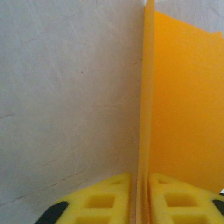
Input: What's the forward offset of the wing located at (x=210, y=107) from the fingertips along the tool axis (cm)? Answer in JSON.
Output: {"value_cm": 5.2}
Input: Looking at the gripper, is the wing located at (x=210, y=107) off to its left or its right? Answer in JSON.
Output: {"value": "right"}
